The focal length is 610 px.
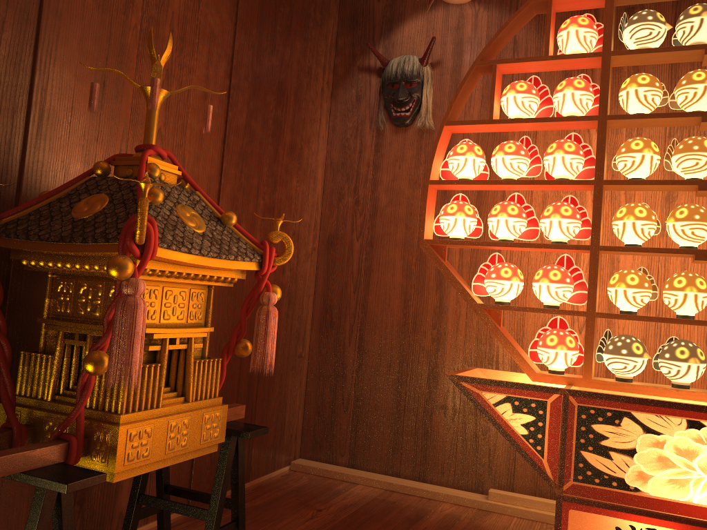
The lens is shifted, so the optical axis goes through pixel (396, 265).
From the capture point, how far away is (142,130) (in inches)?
78.6

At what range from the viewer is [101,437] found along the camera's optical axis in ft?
4.40

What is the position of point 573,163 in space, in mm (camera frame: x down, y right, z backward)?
(-344, 602, -2075)

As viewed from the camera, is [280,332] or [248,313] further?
[280,332]

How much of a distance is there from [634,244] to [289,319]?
160 centimetres

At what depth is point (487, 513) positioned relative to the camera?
2546 mm

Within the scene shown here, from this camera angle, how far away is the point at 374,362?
2.95m

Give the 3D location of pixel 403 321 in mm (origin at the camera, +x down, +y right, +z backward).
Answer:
(272, 35, -2913)

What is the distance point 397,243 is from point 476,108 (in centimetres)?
74

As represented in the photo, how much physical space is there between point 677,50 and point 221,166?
167cm

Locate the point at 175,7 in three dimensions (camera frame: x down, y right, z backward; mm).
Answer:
(-888, -762, -2102)

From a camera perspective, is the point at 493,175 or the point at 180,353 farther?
the point at 493,175

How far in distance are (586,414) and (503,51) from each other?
5.76 feet

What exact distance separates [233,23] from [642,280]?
1.80 metres

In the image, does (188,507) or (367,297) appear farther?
(367,297)

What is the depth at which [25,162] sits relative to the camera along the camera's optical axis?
1614 millimetres

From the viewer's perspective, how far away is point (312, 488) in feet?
8.83

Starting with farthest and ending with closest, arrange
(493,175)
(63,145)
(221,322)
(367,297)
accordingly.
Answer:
(367,297) > (493,175) > (221,322) > (63,145)

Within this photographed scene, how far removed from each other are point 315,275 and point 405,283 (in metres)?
0.49

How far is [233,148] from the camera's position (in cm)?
242

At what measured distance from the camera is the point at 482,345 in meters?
2.76

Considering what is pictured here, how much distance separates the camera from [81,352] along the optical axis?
149 cm

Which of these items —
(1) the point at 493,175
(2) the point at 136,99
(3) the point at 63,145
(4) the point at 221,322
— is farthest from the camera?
(1) the point at 493,175
